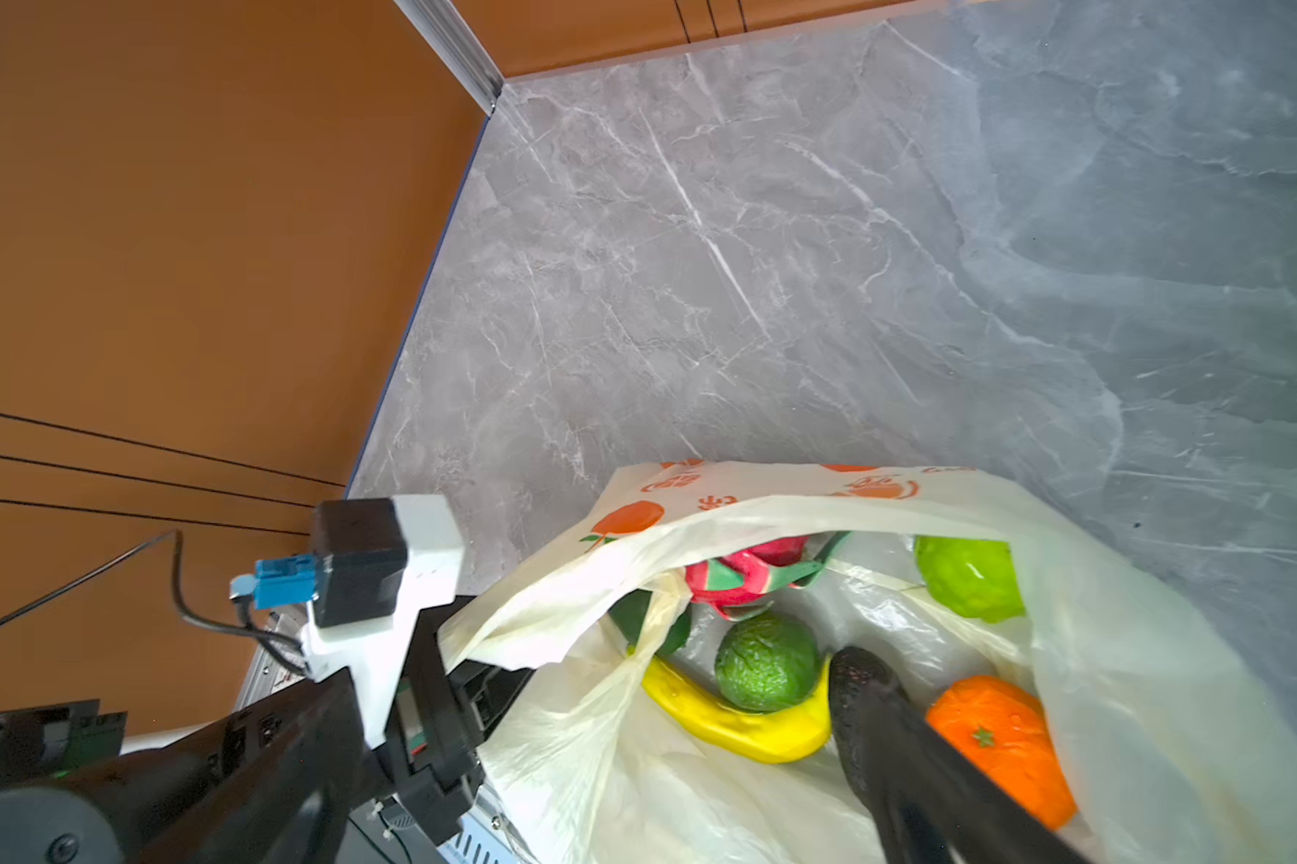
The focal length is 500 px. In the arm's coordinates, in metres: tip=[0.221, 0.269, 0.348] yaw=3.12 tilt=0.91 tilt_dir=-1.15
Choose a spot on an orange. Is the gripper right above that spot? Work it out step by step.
Orange: pixel (985, 713)
Where the gripper would land: (815, 633)
Gap right in the picture ~ 0.089 m
Gap up in the picture ~ -0.037 m
Picture right, in the arm's axes = (cos(yaw), sin(yaw)) = (cos(3.12), sin(3.12)) = (-1.000, 0.022)
Picture up, in the arm's axes = (-sin(yaw), cos(yaw)) = (-0.022, -1.000)
Move = gap right * picture right + gap up * picture up = 0.089 * (-1.000, 0.022) + (-0.037) * (-0.022, -1.000) = (-0.088, 0.039) m
Target = tip + move = (0.221, 0.269) + (-0.088, 0.039) = (0.133, 0.308) m
Distance to move = sqrt((-0.088)**2 + 0.039**2) = 0.096 m
Lined up (within 0.02 m)? 0.096 >= 0.02, so no
